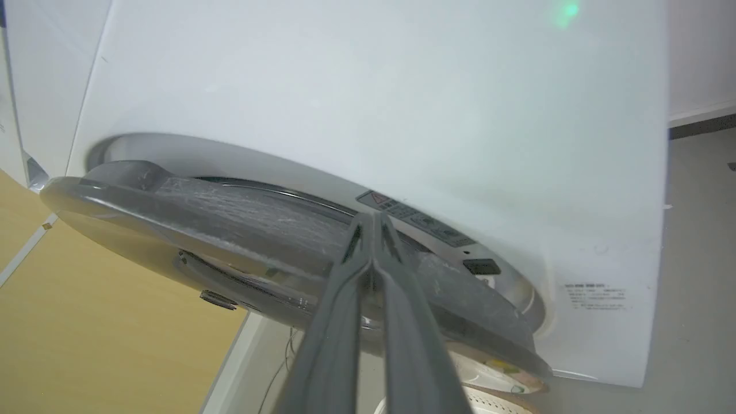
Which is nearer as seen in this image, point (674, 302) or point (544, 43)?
point (544, 43)

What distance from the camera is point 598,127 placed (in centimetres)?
7.9

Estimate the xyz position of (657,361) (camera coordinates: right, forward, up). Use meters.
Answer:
(0.475, 0.432, -0.257)

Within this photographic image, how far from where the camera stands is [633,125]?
7.6cm

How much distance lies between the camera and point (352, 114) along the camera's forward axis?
0.337 ft

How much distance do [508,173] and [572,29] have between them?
0.051 meters

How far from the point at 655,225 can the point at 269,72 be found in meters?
0.157

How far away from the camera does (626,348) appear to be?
24.2 centimetres

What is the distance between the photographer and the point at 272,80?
10.0 cm

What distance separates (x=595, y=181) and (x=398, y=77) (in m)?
0.077

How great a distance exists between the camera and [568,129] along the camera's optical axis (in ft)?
0.270

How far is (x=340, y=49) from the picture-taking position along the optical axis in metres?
0.084

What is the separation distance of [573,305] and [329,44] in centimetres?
21.5

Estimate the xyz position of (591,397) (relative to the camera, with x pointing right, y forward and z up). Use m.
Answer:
(0.383, 0.459, -0.327)

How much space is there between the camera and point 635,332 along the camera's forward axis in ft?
0.674

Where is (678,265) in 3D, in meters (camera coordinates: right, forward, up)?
(0.558, 0.479, -0.109)

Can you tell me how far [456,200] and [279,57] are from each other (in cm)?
9.0

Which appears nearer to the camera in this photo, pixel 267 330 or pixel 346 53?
pixel 346 53

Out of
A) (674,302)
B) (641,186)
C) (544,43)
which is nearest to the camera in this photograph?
(544,43)

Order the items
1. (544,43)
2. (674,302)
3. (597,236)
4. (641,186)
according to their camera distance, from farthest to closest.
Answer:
(674,302) → (597,236) → (641,186) → (544,43)

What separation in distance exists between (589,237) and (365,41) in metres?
0.124

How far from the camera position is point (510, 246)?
146 millimetres

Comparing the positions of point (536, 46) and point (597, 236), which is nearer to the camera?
point (536, 46)
